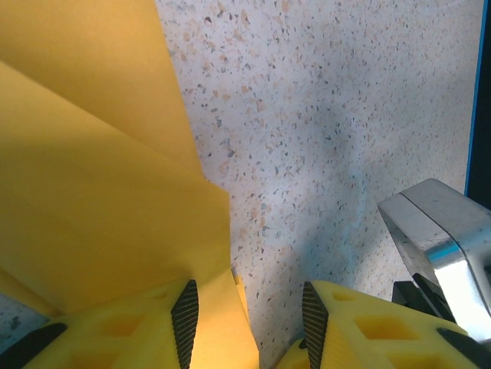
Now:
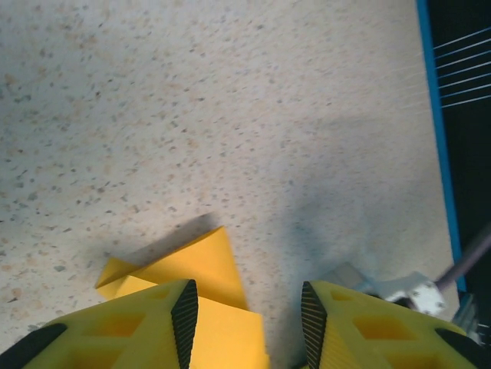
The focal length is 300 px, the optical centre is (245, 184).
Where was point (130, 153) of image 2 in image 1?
out of view
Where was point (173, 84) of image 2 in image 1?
out of view
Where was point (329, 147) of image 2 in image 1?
out of view
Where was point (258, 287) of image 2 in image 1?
[243, 165]
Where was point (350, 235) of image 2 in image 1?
[384, 120]
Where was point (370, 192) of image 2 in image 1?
[414, 66]
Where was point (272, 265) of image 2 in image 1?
[273, 130]
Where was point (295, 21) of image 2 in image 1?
out of view
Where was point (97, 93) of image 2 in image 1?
out of view
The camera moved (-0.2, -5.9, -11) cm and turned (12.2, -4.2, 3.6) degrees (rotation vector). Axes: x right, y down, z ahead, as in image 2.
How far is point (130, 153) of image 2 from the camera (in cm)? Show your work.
Same point in image 1: out of view, so can't triangulate
Estimated depth ≈ 16.5 cm
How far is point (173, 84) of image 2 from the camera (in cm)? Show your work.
Same point in image 1: out of view, so can't triangulate
Estimated depth ≈ 18.5 cm
